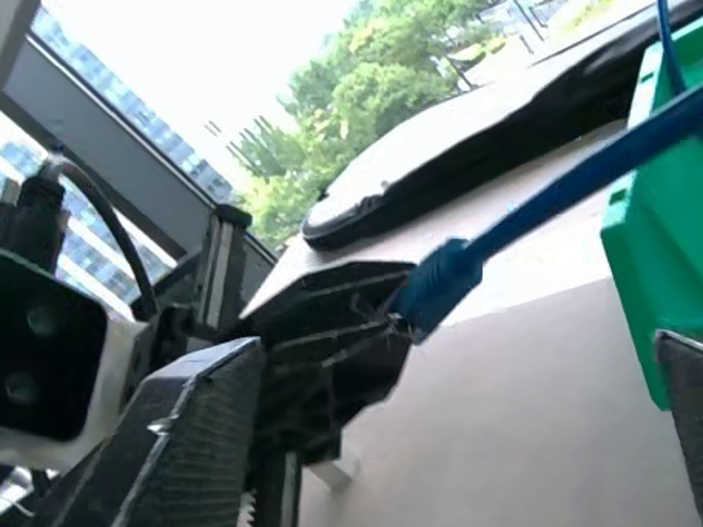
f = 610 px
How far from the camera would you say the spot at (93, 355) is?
roughly 18.2 cm
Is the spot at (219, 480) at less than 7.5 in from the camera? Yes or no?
yes
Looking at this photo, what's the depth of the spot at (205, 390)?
roughly 7.9 cm
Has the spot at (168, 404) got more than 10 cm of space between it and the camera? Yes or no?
no
